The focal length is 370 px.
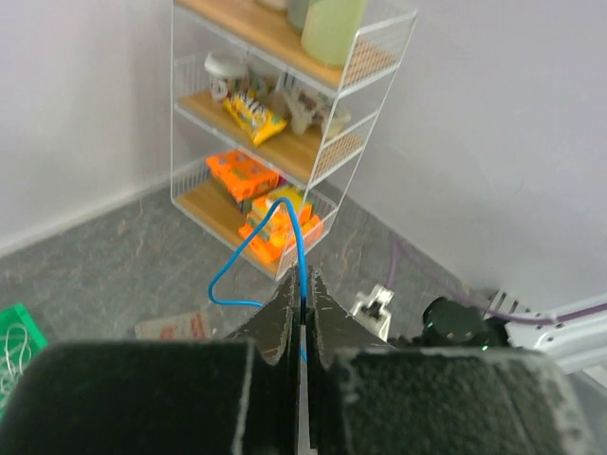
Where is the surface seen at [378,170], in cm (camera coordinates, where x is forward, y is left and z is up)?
(92.3, -17.2, 14.5)

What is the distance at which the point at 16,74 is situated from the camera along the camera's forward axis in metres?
0.530

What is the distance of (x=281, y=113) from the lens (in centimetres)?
64.3

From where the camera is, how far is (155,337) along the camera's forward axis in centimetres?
58.2

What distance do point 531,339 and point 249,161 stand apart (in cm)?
58.9

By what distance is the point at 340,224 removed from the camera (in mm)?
898

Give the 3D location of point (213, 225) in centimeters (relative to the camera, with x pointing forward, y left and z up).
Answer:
(78.6, 20.2, 0.7)

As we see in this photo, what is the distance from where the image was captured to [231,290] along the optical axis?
70.4cm

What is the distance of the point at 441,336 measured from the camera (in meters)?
0.433

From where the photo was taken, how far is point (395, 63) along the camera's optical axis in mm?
578

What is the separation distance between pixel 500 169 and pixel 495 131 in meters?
0.078

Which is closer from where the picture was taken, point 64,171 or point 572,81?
point 572,81

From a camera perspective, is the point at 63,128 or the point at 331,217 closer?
the point at 63,128

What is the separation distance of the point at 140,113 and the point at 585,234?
2.928ft

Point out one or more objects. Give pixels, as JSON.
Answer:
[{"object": "blue cable", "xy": [296, 232]}]

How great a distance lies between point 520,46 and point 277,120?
1.443 feet

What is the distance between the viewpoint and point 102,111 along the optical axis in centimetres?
66.1

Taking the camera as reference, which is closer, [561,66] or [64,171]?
[561,66]
